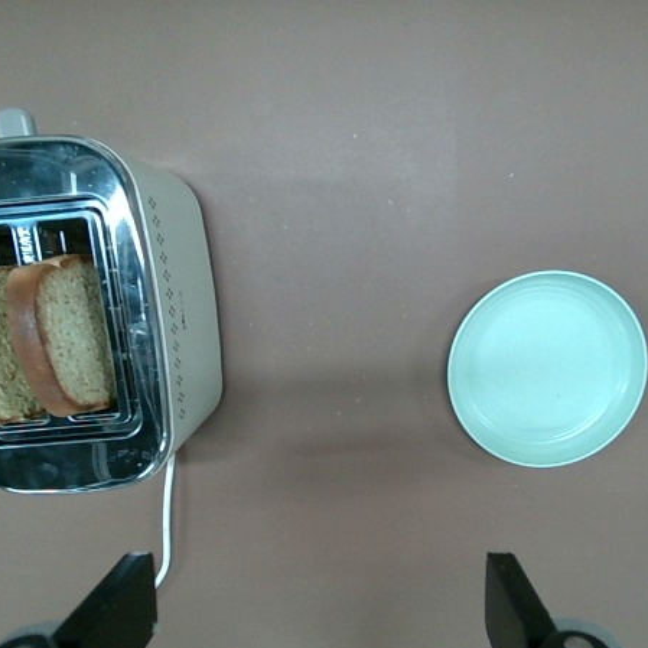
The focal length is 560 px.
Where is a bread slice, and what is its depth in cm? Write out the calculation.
Position in the image: (59, 338)
Opposite edges: (46, 260), (73, 414)
Span in the image = sqrt((73 - 46)^2 + (414 - 260)^2) = 156 px
True span: about 9.9 cm
Distance = focal length * true span / span in the image = 560 * 9.9 / 156 = 35.5 cm
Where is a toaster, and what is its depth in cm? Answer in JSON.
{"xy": [18, 198], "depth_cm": 36.5}
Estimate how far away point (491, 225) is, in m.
0.55
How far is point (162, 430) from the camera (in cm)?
40.2
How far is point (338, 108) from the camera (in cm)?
53.1
